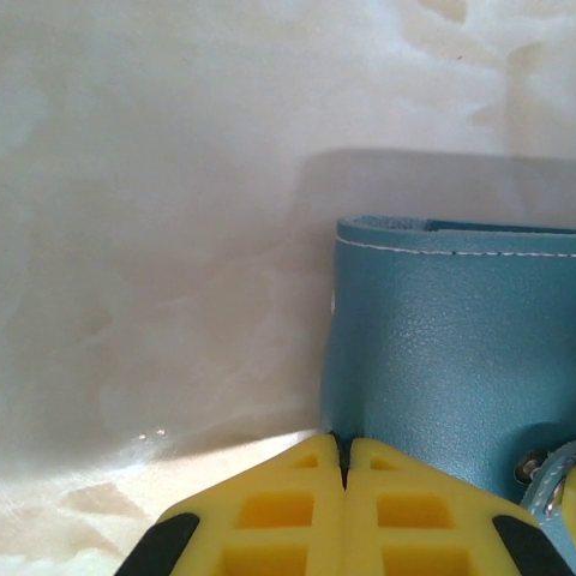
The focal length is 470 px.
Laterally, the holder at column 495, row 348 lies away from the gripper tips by 2.8 cm to the right.
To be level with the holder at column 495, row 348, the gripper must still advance 0.7 cm.
